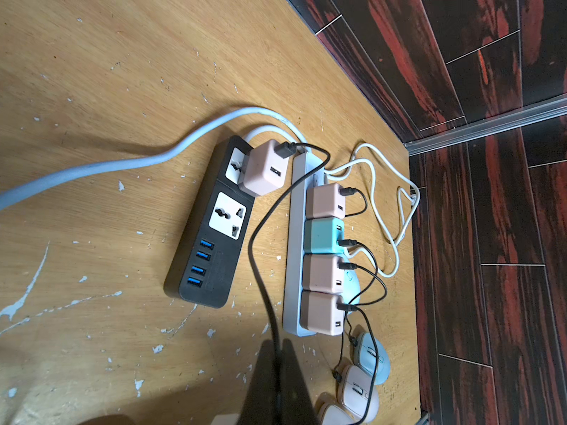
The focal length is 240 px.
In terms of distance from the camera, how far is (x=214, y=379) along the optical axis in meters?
0.23

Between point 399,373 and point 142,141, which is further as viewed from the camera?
point 399,373

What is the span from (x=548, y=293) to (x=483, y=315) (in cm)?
13.2

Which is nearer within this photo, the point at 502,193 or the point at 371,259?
the point at 371,259

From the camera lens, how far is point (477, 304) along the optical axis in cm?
63.1

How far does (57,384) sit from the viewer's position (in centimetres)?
15.0

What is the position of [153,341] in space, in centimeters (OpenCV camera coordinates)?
(-11.0, 10.2, 19.5)

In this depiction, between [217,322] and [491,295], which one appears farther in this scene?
[491,295]

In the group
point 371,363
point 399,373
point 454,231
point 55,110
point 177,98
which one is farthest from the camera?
point 454,231

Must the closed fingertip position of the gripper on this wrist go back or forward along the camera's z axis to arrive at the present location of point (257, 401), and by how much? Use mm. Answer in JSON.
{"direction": "back", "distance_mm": 29}

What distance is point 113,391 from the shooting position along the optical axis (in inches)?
6.74

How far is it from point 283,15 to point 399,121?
1.501ft

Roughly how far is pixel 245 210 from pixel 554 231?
2.425 feet

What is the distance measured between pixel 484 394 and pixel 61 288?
0.84 meters

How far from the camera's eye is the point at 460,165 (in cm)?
73.0

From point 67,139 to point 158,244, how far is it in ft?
0.32

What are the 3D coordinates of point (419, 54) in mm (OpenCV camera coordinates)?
(270, -297, 495)

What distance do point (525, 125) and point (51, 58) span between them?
938 mm

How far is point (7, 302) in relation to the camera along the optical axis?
0.14 m

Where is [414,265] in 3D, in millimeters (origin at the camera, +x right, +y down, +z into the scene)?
(375, 143, 710)

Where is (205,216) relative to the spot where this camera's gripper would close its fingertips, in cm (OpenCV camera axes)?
(-6.5, -4.8, 11.3)

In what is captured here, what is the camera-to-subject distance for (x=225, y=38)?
0.29m

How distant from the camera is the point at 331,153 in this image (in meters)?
0.45

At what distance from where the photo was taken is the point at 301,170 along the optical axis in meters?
0.34

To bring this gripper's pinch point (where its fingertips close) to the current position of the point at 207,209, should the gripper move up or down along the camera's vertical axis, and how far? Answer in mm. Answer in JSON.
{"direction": "up", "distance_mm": 54}

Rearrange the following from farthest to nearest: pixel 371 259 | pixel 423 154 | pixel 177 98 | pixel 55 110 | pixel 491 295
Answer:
1. pixel 423 154
2. pixel 491 295
3. pixel 371 259
4. pixel 177 98
5. pixel 55 110

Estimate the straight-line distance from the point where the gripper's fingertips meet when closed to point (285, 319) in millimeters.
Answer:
218
